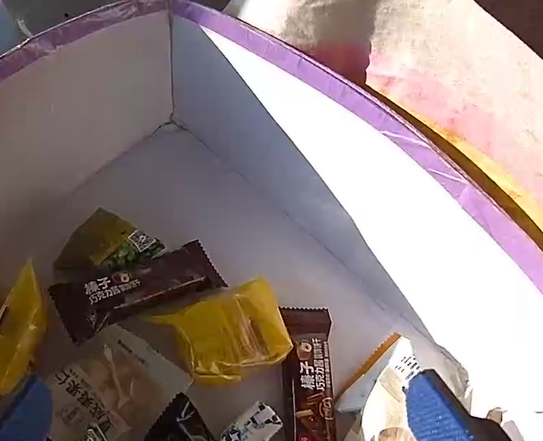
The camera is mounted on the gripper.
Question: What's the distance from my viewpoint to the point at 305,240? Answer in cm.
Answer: 29.4 cm.

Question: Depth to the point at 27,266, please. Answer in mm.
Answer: 205 mm.

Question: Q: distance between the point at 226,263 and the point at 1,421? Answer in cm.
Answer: 20.5 cm.

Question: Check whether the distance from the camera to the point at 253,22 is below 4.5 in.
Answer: No.

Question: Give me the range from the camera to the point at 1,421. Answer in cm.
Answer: 7.2 cm.

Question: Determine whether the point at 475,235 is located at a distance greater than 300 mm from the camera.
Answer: No.

